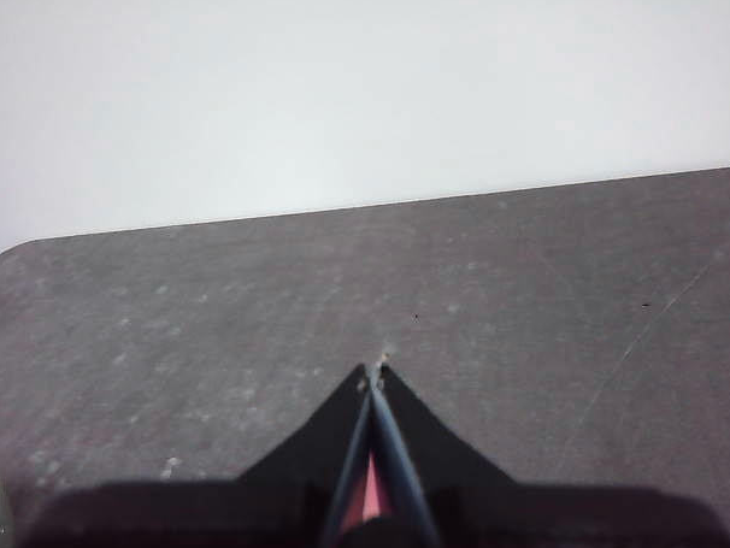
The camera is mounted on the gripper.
How far back from the lens is the spot at (x=714, y=476)? A rough figure will do. Answer in a sentence.
The distance from the camera to the spot at (x=714, y=476) comes out to 14 in.
How far back from the lens is the spot at (x=377, y=22)? A rough figure will do. Answer in a sentence.
The distance from the camera to the spot at (x=377, y=22) comes out to 27 in.
How far back from the lens is the spot at (x=99, y=39)? A rough figure will do. Answer in a sentence.
The distance from the camera to the spot at (x=99, y=39) comes out to 30 in.
How far back from the lens is the spot at (x=383, y=27)? A rough figure will do. Answer in a sentence.
The distance from the camera to the spot at (x=383, y=27) comes out to 28 in.
How far back from the lens is the spot at (x=694, y=25)? A rough figure will do. Answer in a sentence.
The distance from the camera to the spot at (x=694, y=25) comes out to 25 in.
